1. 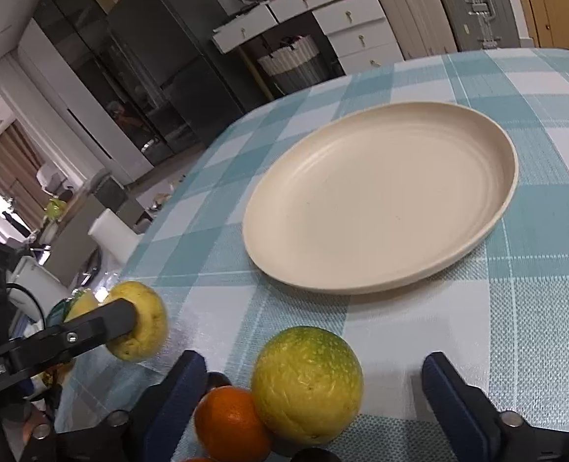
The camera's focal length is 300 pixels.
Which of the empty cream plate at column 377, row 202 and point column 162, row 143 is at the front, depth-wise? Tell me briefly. The closer one is the empty cream plate at column 377, row 202.
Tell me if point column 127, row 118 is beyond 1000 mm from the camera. Yes.
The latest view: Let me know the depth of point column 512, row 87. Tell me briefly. Somewhere near 232 mm.
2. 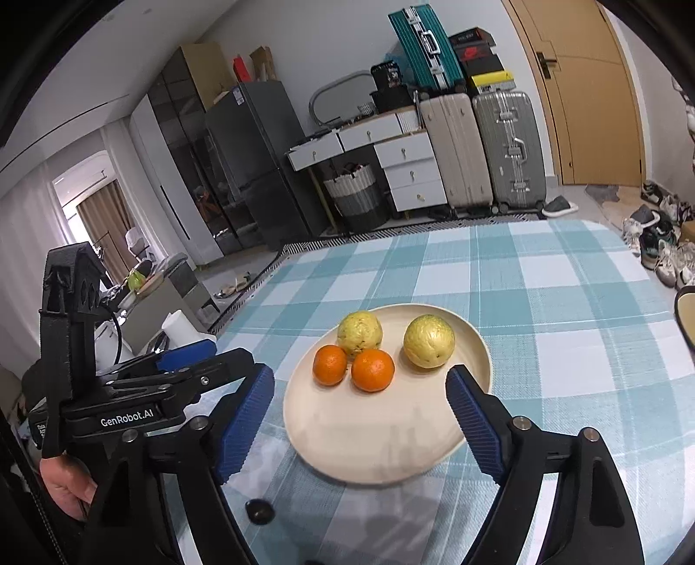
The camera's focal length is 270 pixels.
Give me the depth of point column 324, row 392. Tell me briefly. The depth is 267 mm.
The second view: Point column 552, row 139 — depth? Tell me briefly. Somewhere near 1358 mm.
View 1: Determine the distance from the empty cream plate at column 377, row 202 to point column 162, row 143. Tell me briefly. Around 3031 mm.
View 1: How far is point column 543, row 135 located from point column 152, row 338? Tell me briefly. It's about 309 mm.
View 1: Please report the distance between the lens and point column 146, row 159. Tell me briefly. Maybe 2994 mm.
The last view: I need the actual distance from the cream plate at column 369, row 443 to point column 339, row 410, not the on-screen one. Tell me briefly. That's roughly 50 mm.
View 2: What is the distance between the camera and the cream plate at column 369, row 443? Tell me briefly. About 204 mm.
